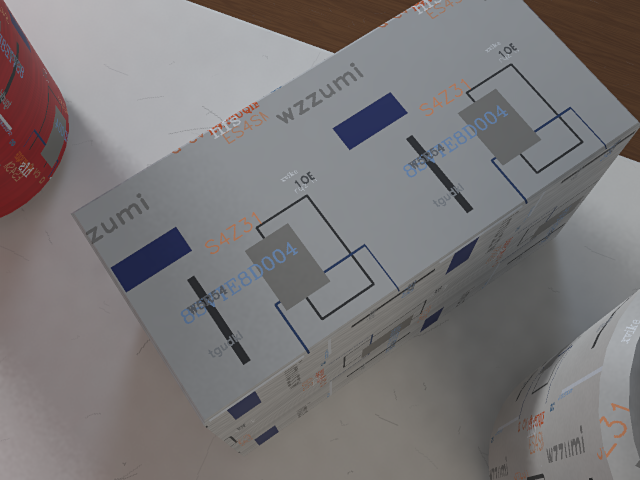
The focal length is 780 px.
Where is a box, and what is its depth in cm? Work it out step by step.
Pixel: (354, 207)
Endpoints: (150, 339), (584, 65)
Apparent size = sqrt((584 - 150)^2 + (339 - 65)^2) = 513 px
Actual size ≈ 12.1 cm
Depth = focal length * actual size / apparent size = 780 * 12.1 / 513 = 18.4 cm
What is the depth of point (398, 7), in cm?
117.1
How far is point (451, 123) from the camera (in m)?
0.18
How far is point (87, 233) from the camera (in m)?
0.18
